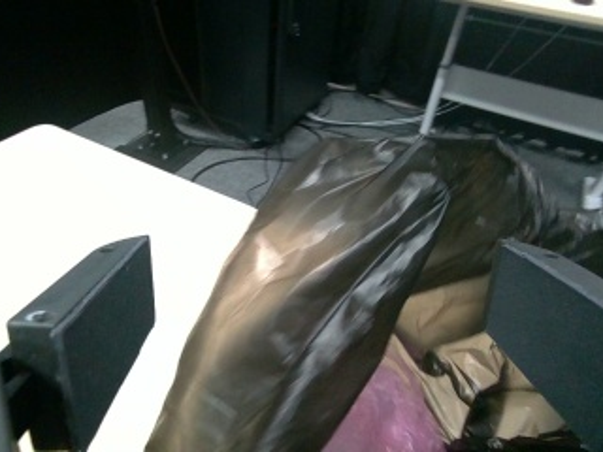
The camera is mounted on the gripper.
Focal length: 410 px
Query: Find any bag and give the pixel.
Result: (323, 302)
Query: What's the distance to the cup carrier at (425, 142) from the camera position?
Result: This photo doesn't show any cup carrier.
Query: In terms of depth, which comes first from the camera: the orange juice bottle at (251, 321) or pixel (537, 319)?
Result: I can't find the orange juice bottle in this picture.
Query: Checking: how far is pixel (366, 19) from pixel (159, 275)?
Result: It's about 197.0 centimetres.
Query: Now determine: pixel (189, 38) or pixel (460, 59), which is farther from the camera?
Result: Pixel (460, 59) is further.
